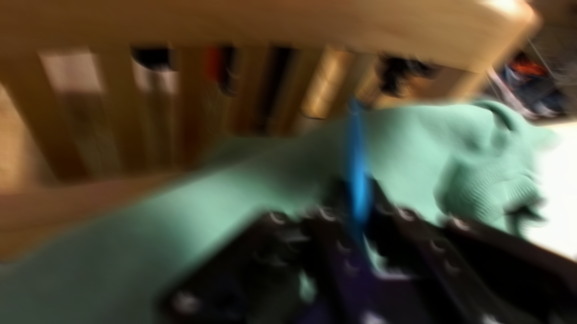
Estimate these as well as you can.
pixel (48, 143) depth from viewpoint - 0.220 m
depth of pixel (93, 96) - 1.061 m
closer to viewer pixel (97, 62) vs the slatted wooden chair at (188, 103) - Pixel (97, 62)
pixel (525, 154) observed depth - 0.202 m
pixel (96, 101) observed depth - 1.056 m
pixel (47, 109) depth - 0.198 m
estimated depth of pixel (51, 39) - 0.164 m
